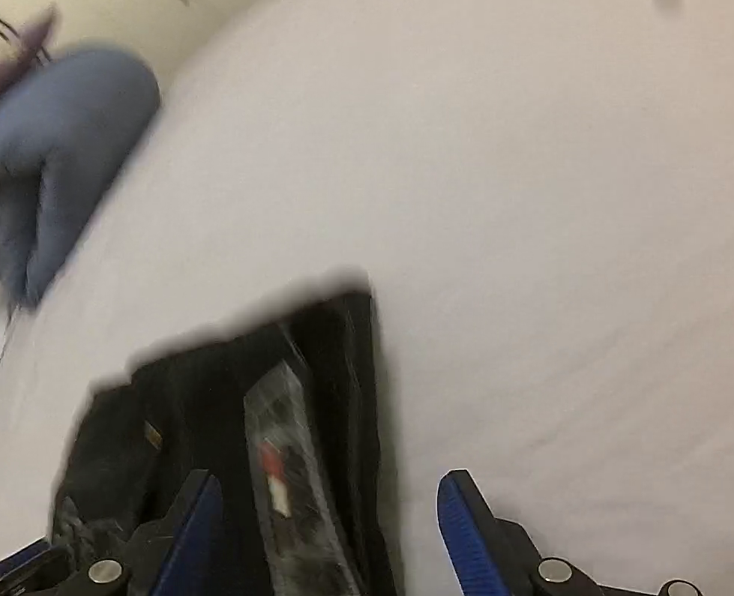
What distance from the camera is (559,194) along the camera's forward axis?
0.228m

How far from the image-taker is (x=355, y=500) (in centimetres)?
17.8

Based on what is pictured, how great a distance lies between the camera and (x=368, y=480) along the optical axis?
0.186 metres

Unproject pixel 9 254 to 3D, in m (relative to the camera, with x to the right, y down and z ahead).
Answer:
(-0.871, -0.146, 0.901)

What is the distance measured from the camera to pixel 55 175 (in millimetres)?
839

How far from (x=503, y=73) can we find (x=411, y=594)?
32.6 centimetres

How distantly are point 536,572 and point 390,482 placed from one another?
13.6 centimetres

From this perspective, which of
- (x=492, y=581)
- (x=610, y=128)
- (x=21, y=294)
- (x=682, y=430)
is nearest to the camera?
(x=492, y=581)

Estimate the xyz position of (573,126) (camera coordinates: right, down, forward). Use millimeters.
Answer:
(121, -104, 241)

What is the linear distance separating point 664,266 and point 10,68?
150.9cm

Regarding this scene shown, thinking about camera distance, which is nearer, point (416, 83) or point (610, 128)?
point (610, 128)

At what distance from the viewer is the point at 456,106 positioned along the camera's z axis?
1.014 ft

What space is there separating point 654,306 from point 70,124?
1109 mm

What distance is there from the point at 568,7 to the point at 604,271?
0.247 meters

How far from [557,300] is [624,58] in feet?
0.600

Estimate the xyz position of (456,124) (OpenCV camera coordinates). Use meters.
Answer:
(0.062, -0.119, 0.299)

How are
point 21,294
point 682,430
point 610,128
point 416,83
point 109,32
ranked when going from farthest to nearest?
point 109,32, point 21,294, point 416,83, point 610,128, point 682,430

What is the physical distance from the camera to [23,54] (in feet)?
3.136

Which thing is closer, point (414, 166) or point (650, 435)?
point (650, 435)

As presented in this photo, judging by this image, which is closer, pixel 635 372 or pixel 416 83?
pixel 635 372

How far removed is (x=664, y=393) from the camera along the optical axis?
15.6 cm

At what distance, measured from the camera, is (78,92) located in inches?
36.62

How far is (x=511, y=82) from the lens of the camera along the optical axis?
290 millimetres
